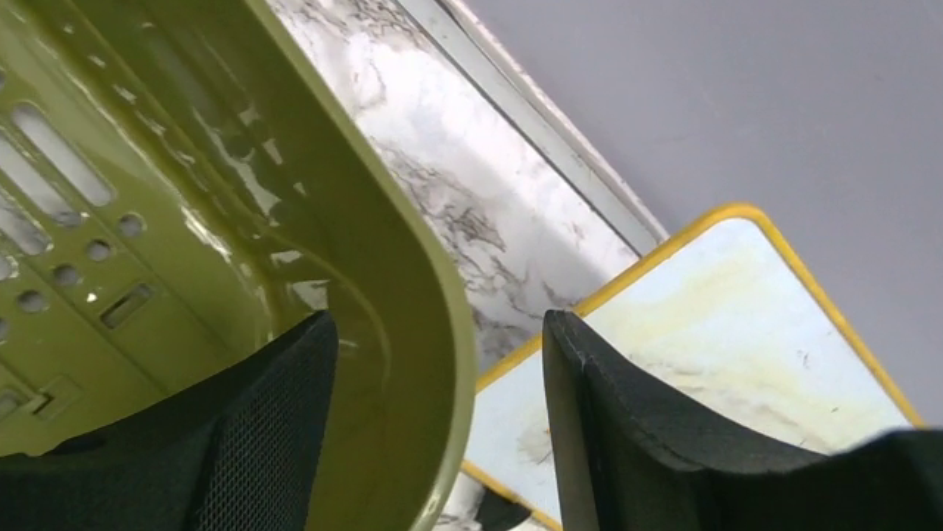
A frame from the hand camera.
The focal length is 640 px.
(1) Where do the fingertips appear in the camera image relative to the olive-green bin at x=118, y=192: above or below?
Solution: below
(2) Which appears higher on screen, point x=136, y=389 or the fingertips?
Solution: the fingertips
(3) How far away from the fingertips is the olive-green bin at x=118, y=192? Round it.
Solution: 20 centimetres
